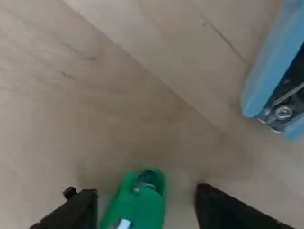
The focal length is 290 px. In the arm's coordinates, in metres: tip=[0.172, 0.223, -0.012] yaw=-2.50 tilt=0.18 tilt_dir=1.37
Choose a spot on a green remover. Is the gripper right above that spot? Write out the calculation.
Green remover: at (136, 226)
Spot straight below the gripper: (146, 196)
Offset right in the picture ≈ -0.003 m
Offset up in the picture ≈ -0.006 m
Picture right, in the arm's axes = (cos(yaw), sin(yaw)) = (cos(-2.50), sin(-2.50)) = (-0.801, -0.598)
Picture up, in the arm's axes = (-sin(yaw), cos(yaw)) = (0.598, -0.801)
Move = offset right · picture right + offset up · picture up = -0.003 · (-0.801, -0.598) + (-0.006) · (0.598, -0.801) = (-0.001, 0.007) m
Target = tip + move = (0.172, 0.223) + (-0.001, 0.007) = (0.171, 0.230) m
Length of the move = √((-0.001)² + 0.007²) = 0.007 m
Lined up (within 0.02 m)? 0.007 < 0.02, so yes
